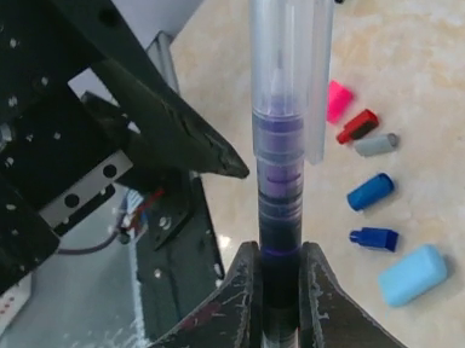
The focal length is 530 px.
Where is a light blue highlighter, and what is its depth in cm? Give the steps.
Position in the image: (415, 274)
Endpoints: (383, 293), (442, 257)
Apparent span = sqrt((442 - 383)^2 + (293 - 257)^2) = 69 px
Real span: about 4.1 cm
Depth = focal length * real span / apparent span = 530 * 4.1 / 69 = 31.5 cm
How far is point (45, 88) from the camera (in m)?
0.203
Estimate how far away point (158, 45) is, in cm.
80.5
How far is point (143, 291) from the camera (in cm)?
53.9
